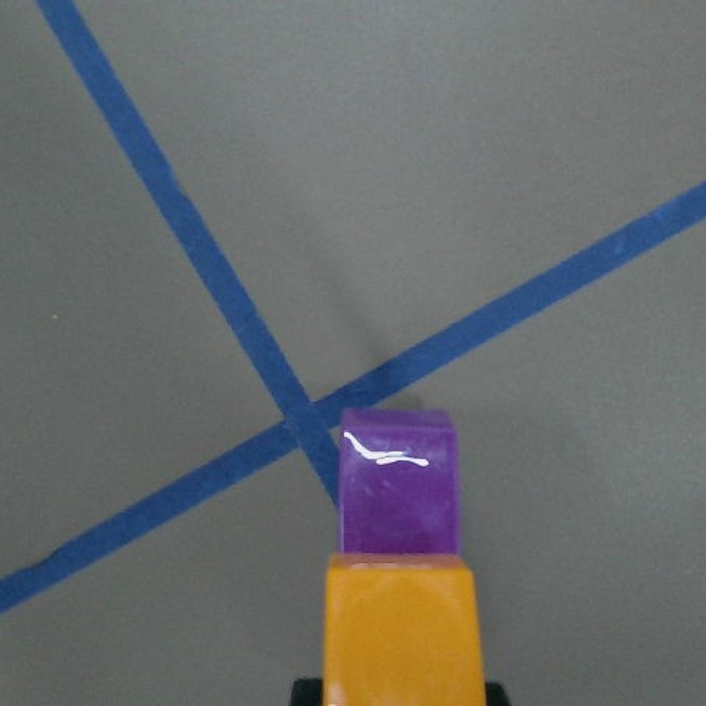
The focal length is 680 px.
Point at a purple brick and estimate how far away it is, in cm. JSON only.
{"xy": [397, 478], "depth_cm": 17.8}
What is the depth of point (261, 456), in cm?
21.2
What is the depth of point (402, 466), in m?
0.18
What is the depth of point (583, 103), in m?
0.20
